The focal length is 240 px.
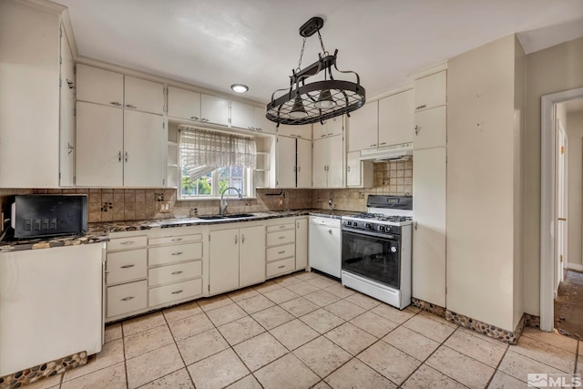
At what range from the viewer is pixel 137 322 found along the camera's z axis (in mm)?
2398

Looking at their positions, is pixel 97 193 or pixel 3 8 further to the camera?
pixel 97 193

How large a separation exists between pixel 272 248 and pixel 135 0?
2.88 m

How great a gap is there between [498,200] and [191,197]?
3444mm

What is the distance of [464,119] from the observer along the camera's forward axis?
2.34m

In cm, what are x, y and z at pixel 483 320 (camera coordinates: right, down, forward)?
(174, 114, 222)

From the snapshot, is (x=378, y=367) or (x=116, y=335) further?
(x=116, y=335)

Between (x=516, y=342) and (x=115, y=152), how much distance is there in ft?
13.8

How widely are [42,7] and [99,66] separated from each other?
0.82 m

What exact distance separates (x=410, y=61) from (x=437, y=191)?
1.37 metres

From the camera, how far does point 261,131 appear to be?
3.71 metres

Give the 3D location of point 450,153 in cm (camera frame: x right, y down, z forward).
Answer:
(158, -41, 243)

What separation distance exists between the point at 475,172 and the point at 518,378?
5.21 ft

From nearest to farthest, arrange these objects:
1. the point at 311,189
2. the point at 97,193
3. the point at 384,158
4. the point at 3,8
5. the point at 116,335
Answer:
the point at 3,8, the point at 116,335, the point at 97,193, the point at 384,158, the point at 311,189

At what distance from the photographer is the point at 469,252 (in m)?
2.31

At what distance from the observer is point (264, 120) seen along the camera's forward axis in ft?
12.3

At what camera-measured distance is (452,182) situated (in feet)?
7.93

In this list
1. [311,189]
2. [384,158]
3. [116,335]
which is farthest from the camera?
[311,189]

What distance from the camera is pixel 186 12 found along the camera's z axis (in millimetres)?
1802

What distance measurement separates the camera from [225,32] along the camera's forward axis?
2029 mm

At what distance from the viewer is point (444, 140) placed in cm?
249

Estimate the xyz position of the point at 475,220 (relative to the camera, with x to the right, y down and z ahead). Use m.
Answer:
(1.71, 0.24, 2.27)

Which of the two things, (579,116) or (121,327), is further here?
(579,116)
